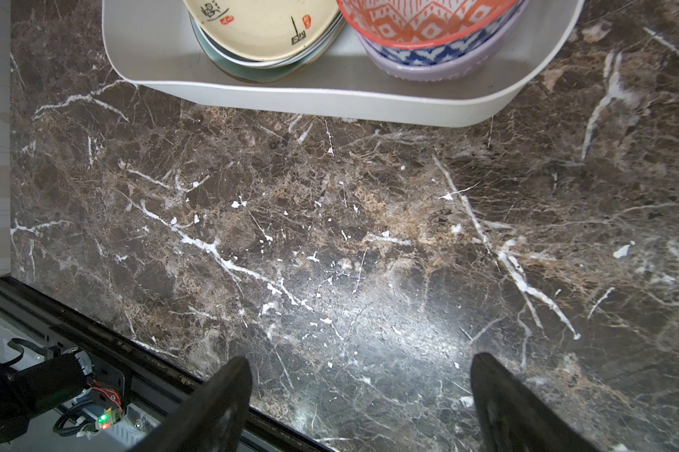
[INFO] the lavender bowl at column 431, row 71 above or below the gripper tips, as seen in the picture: above
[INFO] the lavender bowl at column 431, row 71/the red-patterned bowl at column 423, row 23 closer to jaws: the lavender bowl
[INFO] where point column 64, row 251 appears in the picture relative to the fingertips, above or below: above
